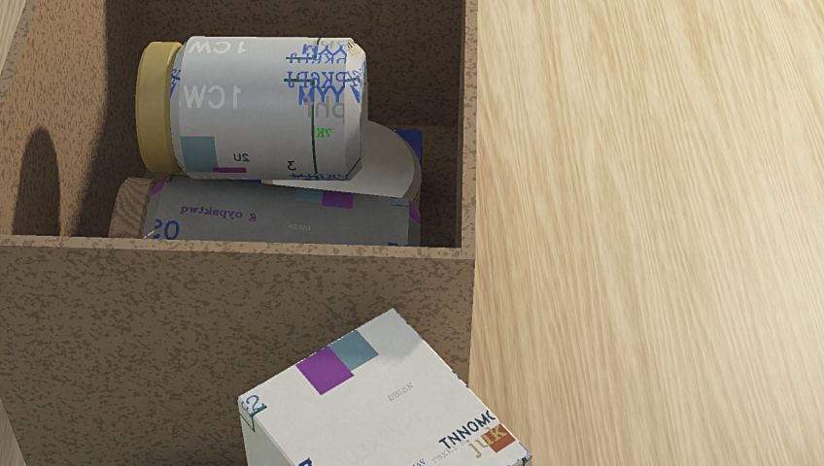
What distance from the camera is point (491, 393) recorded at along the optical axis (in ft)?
2.441

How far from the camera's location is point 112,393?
592 mm

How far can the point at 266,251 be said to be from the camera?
0.520m

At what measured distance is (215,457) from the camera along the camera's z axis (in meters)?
0.627

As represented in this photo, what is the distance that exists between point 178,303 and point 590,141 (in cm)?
39.4

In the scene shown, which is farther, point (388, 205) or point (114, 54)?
point (114, 54)

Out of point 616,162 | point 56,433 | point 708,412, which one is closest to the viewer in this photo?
point 56,433

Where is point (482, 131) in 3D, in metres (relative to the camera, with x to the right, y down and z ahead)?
(0.044, -0.064, 0.877)

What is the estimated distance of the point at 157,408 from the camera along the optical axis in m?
0.599

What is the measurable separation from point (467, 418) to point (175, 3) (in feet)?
1.340

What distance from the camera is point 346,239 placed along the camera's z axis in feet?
2.013

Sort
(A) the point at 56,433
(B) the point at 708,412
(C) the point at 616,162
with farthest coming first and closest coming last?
1. (C) the point at 616,162
2. (B) the point at 708,412
3. (A) the point at 56,433

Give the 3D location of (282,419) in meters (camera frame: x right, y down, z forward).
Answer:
(-0.045, 0.066, 0.488)

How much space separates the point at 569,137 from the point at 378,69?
0.129 metres

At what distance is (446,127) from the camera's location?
2.870 ft

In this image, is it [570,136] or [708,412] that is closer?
[708,412]

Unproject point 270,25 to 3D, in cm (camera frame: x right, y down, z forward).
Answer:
(-8.3, -12.2, 81.9)

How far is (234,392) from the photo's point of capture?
0.588 metres

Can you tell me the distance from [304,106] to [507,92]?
0.324 meters

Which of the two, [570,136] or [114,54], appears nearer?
[114,54]

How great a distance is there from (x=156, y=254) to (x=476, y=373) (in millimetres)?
273

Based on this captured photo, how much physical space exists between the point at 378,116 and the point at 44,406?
13.28 inches

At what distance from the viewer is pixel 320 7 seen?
80.7cm
